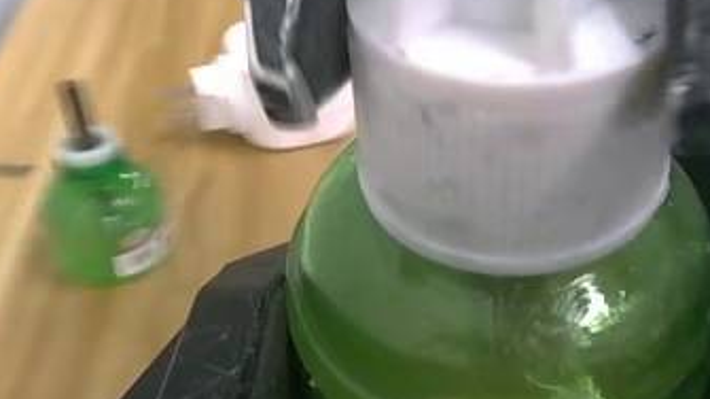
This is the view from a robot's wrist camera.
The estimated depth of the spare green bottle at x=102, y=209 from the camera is 31 cm.
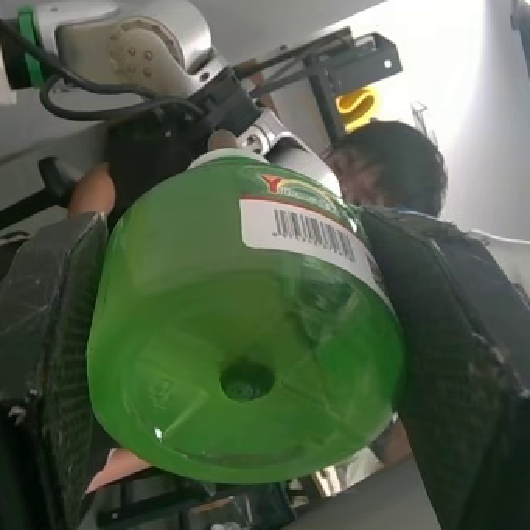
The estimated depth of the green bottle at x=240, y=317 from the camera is 7 cm.
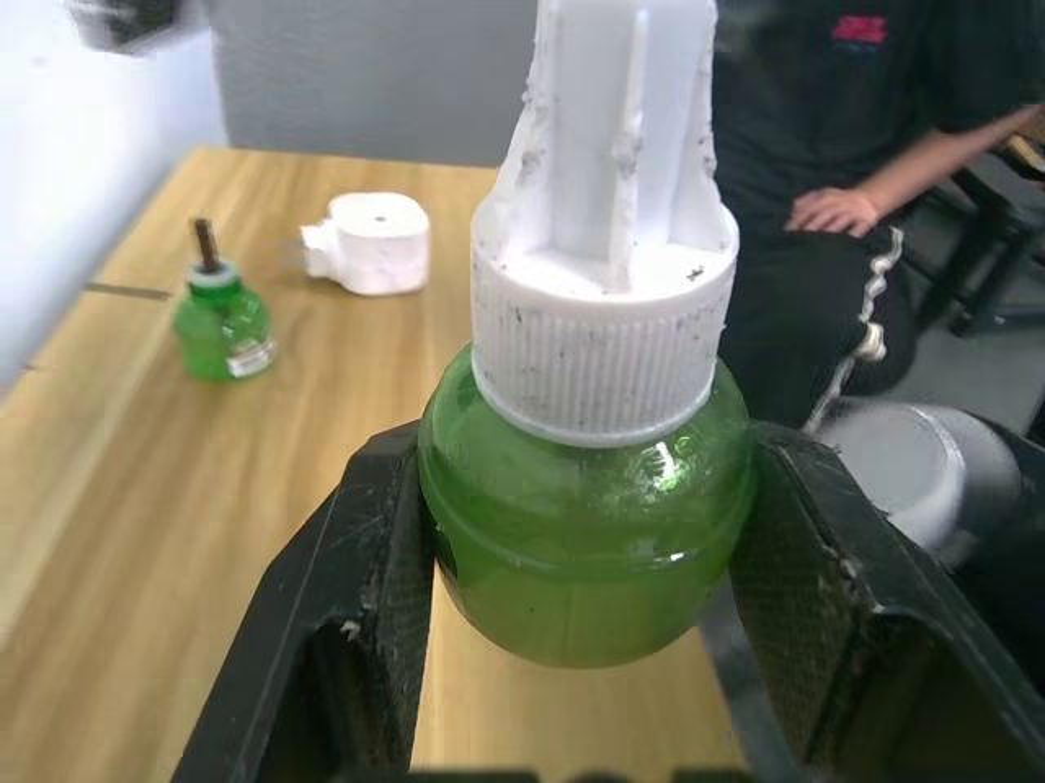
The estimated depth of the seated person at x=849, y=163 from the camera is 89 cm.
